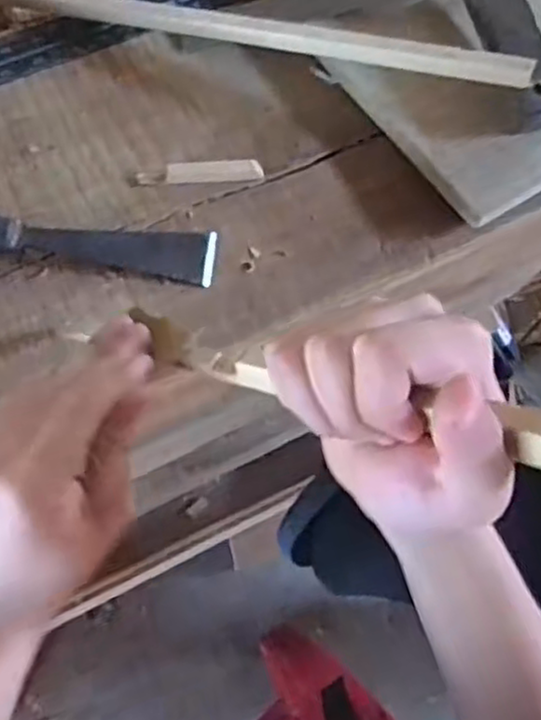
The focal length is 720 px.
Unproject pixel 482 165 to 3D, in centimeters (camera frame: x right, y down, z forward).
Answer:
(13.6, -12.6, 45.0)

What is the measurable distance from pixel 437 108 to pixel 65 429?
330 mm

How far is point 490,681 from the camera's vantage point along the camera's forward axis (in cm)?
31.8

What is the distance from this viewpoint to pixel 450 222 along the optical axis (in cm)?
46.6

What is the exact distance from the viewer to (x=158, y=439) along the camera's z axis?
0.62 metres

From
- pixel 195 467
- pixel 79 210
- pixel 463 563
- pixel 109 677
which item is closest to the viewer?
pixel 463 563

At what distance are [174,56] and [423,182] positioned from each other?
204 mm

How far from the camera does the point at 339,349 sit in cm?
24.9

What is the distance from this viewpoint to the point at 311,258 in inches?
17.81

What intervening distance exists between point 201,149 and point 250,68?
0.08m

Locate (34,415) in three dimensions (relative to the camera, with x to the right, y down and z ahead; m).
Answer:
(-0.104, 0.023, 0.321)

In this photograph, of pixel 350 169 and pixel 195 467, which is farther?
pixel 195 467

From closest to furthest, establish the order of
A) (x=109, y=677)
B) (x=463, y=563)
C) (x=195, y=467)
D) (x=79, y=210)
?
(x=463, y=563)
(x=79, y=210)
(x=195, y=467)
(x=109, y=677)

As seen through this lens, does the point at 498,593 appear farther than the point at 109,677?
No

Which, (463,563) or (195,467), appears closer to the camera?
(463,563)

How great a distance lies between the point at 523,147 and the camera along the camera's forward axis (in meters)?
0.46

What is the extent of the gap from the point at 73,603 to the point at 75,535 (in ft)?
1.81

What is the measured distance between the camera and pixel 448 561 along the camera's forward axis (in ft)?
1.00

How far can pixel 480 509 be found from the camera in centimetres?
24.2

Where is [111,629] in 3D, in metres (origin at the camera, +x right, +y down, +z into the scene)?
(-0.202, 0.331, 0.967)

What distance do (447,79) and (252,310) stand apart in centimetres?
21.1

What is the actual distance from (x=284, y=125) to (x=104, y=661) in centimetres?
74.5

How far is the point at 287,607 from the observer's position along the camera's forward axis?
0.97m
